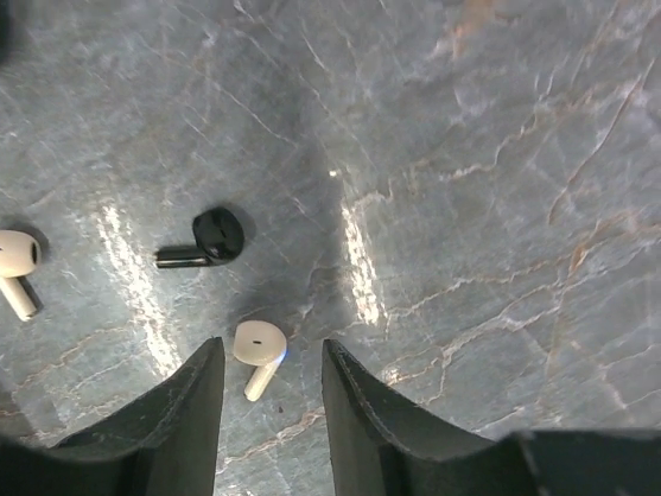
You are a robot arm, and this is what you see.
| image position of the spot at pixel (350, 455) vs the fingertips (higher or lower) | Lower. |
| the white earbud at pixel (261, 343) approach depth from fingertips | 0.006 m. |
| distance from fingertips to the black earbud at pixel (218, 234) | 0.041 m. |
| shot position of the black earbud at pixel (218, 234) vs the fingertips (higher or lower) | Higher. |
